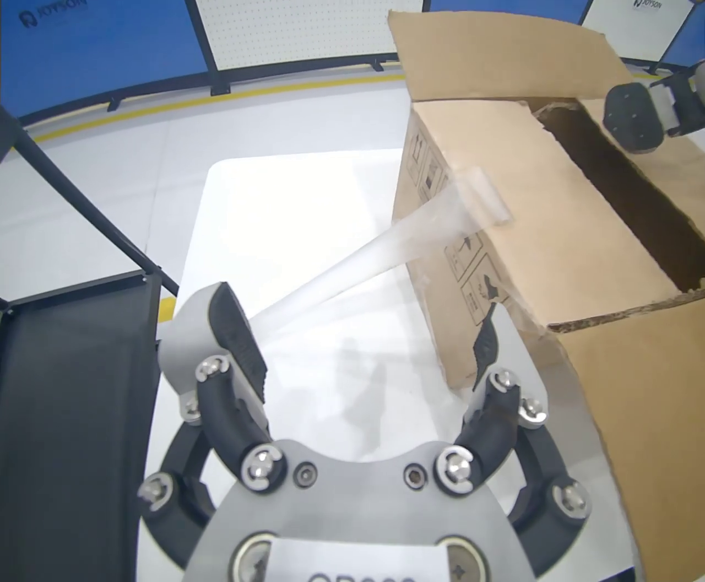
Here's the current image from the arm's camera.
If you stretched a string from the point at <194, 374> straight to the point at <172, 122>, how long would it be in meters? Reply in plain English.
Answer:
Looks like 2.267 metres.
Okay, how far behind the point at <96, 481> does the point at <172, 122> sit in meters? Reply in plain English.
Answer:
By about 1.269 metres.
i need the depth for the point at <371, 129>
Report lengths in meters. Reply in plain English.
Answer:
Somewhere near 1.662 metres.
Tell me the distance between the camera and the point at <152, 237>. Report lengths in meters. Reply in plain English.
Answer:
1.147 metres from the camera.
